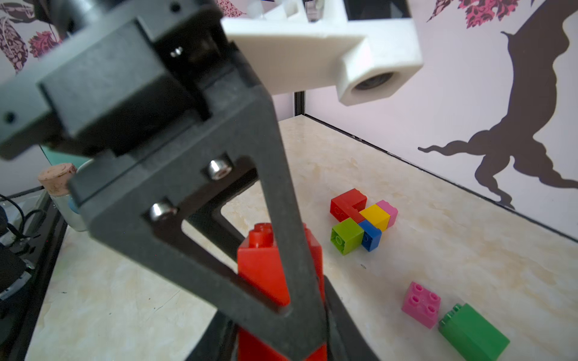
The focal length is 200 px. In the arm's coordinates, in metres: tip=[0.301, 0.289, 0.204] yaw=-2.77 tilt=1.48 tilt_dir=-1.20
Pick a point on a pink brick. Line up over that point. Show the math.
Pink brick: pixel (422, 301)
Where the gripper would land: (282, 289)
Error right in the picture ~ 0.163 m
Error up in the picture ~ 0.078 m, ignoring height (the point only appears below the landing spot because of the viewpoint)
Picture right, in the arm's axes = (cos(yaw), sin(yaw)) = (cos(-2.77), sin(-2.77)) = (-0.932, -0.363)
Picture up, in the arm's axes = (-sin(yaw), cos(yaw)) = (0.363, -0.932)
Move = error right * picture right + error up * picture up = 0.163 * (-0.932, -0.363) + 0.078 * (0.363, -0.932) = (-0.124, -0.132) m
Target = tip + move = (0.301, 0.289) + (-0.124, -0.132) = (0.177, 0.157) m
Distance to move = sqrt((-0.124)**2 + (-0.132)**2) = 0.181 m
Lined up to begin with (within 0.02 m)? 0.181 >= 0.02, so no
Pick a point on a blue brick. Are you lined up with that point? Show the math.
Blue brick: pixel (372, 233)
Where the gripper would land: (282, 289)
Error right in the picture ~ 0.131 m
Error up in the picture ~ 0.163 m
Picture right, in the arm's axes = (cos(yaw), sin(yaw)) = (cos(-2.77), sin(-2.77)) = (-0.932, -0.363)
Picture up, in the arm's axes = (-sin(yaw), cos(yaw)) = (0.363, -0.932)
Move = error right * picture right + error up * picture up = 0.131 * (-0.932, -0.363) + 0.163 * (0.363, -0.932) = (-0.063, -0.199) m
Target = tip + move = (0.301, 0.289) + (-0.063, -0.199) = (0.238, 0.090) m
Distance to move = sqrt((-0.063)**2 + (-0.199)**2) = 0.209 m
Lined up (within 0.02 m)? 0.209 >= 0.02, so no
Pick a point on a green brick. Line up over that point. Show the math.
Green brick: pixel (348, 231)
Where the gripper would land: (282, 289)
Error right in the picture ~ 0.096 m
Error up in the picture ~ 0.170 m
Picture right, in the arm's axes = (cos(yaw), sin(yaw)) = (cos(-2.77), sin(-2.77)) = (-0.932, -0.363)
Picture up, in the arm's axes = (-sin(yaw), cos(yaw)) = (0.363, -0.932)
Move = error right * picture right + error up * picture up = 0.096 * (-0.932, -0.363) + 0.170 * (0.363, -0.932) = (-0.028, -0.193) m
Target = tip + move = (0.301, 0.289) + (-0.028, -0.193) = (0.273, 0.096) m
Distance to move = sqrt((-0.028)**2 + (-0.193)**2) = 0.195 m
Lined up to begin with (within 0.02 m)? 0.195 >= 0.02, so no
